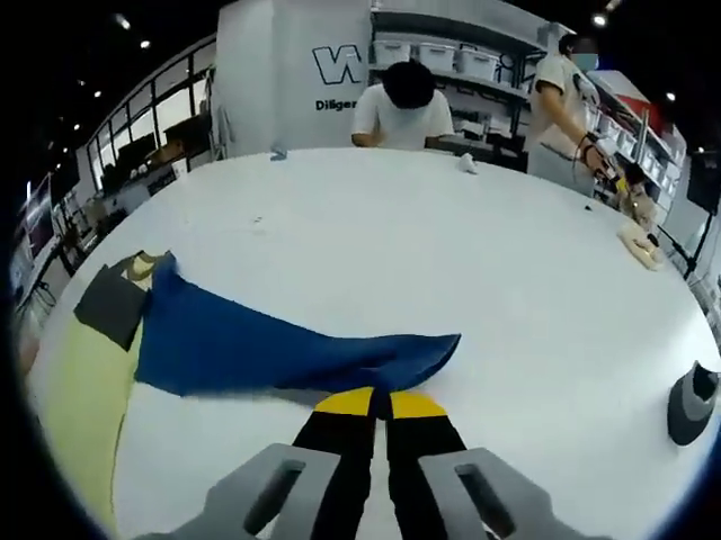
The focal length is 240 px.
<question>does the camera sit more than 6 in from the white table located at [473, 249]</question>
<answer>yes</answer>
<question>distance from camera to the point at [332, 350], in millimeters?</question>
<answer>approx. 184 mm</answer>
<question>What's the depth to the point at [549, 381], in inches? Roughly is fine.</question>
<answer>approx. 7 in</answer>
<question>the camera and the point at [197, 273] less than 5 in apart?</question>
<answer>no</answer>
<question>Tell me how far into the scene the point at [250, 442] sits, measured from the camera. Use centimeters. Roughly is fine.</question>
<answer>approx. 13 cm</answer>
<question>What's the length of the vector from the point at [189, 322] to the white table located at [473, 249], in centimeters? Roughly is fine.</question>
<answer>approx. 37 cm</answer>
